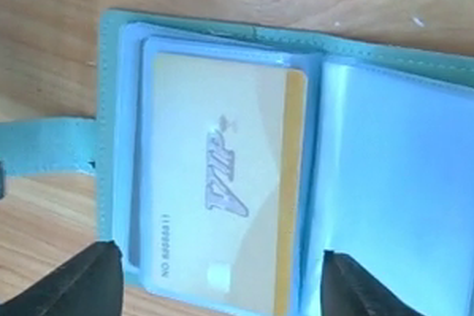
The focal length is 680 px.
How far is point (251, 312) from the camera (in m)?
0.237
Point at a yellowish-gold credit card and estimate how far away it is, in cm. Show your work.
Position in the image: (221, 142)
Endpoints: (211, 303), (228, 61)
Span in the image = √((228 − 211)² + (303 − 61)²) = 243 px
Physical span ≈ 8.5 cm
Distance = focal length × physical span ÷ span in the image = 680 × 8.5 ÷ 243 = 23.8 cm
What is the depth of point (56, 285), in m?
0.115
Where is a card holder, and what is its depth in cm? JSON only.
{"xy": [403, 78], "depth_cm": 19.1}
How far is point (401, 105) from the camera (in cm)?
19.1
